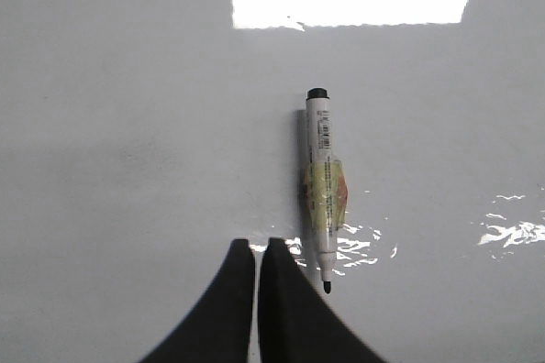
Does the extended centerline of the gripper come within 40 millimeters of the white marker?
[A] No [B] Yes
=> A
